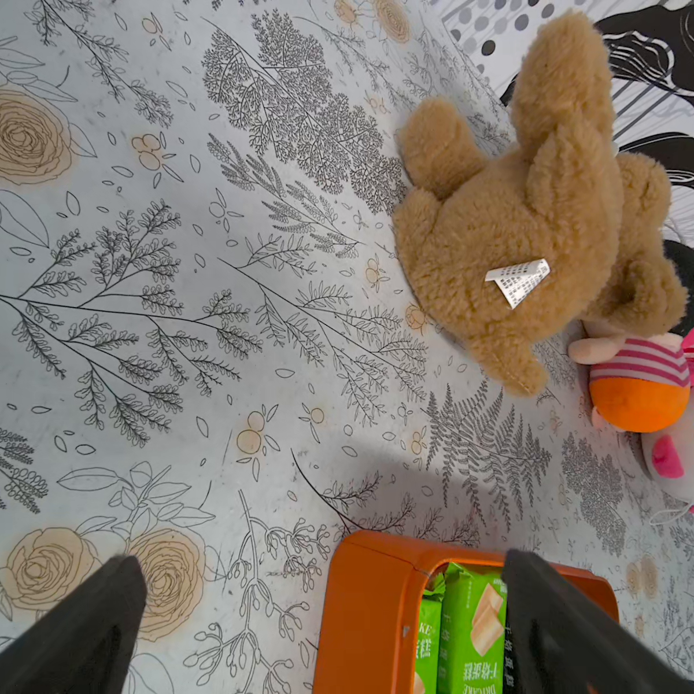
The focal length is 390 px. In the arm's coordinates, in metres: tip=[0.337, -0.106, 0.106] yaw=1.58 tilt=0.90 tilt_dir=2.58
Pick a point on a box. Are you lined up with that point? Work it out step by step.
Box: pixel (365, 602)
Spot straight below the gripper: (192, 519)
Error right in the picture ≈ 0.074 m
Error up in the picture ≈ -0.037 m
Picture right, in the arm's axes = (cos(yaw), sin(yaw)) = (cos(1.58), sin(1.58)) = (-0.009, 1.000)
Picture up, in the arm's axes = (-sin(yaw), cos(yaw)) = (-1.000, -0.009)
Move = error right * picture right + error up * picture up = 0.074 * (-0.009, 1.000) + (-0.037) * (-1.000, -0.009) = (0.036, 0.074) m
Goal = tip + move = (0.337, -0.106) + (0.036, 0.074) = (0.373, -0.032) m
Distance to move = sqrt(0.036^2 + 0.074^2) = 0.082 m
Lined up (within 0.02 m)? 0.082 >= 0.02, so no
